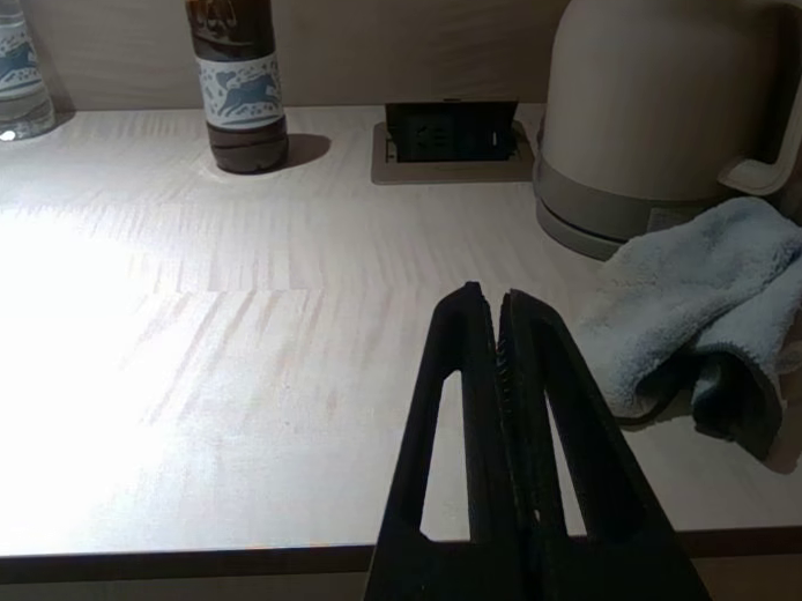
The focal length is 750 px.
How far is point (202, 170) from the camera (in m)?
0.62
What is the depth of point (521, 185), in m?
0.59
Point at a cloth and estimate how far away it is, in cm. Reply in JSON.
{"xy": [693, 306], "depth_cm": 36.7}
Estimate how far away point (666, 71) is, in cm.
42.7
